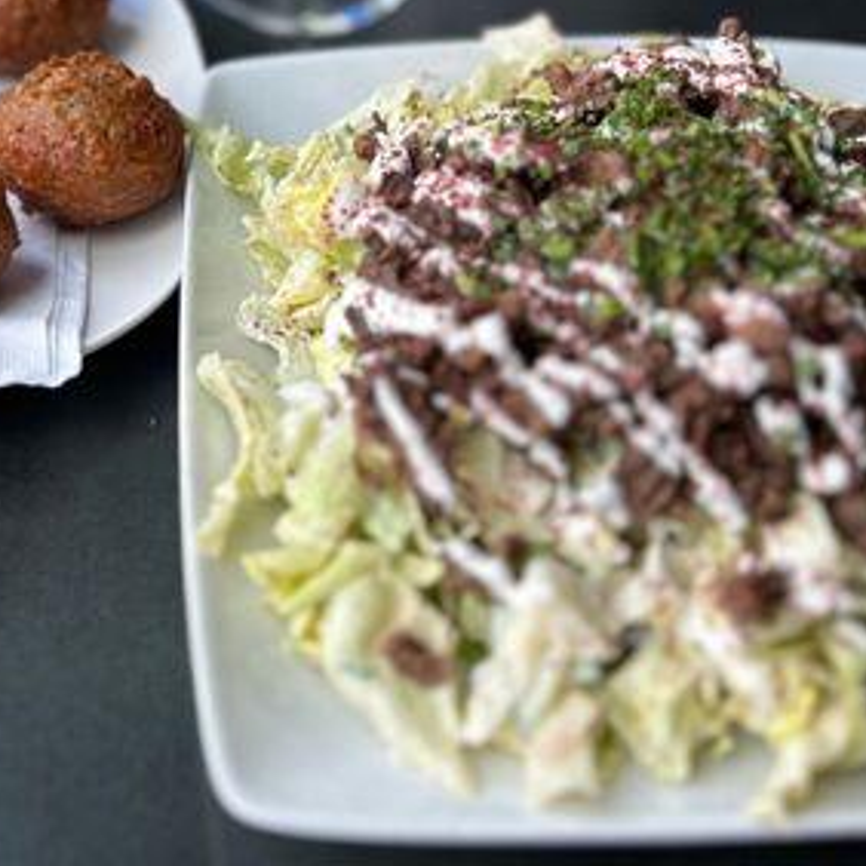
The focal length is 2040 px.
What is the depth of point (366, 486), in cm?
46.1
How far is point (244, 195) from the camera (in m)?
0.548
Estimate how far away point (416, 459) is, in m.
0.455
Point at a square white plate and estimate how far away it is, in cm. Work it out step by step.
Pixel: (293, 704)
Endpoints: (207, 78), (717, 839)
Size in pixels = sqrt((717 - 207)^2 + (839 - 78)^2) = 916 px
Real size: about 19.4 cm
Depth = focal length * real size / size in pixels = 2040 * 19.4 / 916 = 43.2 cm
